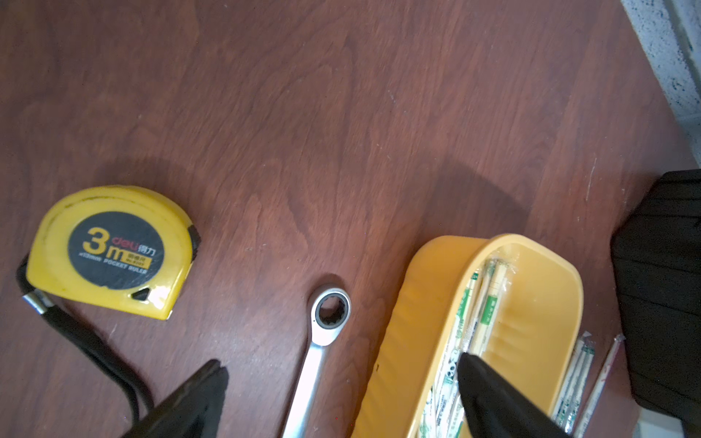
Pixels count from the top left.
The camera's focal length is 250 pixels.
Looking at the point at (501, 162) and the silver wrench at (323, 333), the camera sits closer to the silver wrench at (323, 333).
The picture puts the yellow tape measure at (110, 250) at a depth of 11 centimetres.
Between the point at (486, 346) and the point at (132, 209), the one that comes first in depth is the point at (132, 209).
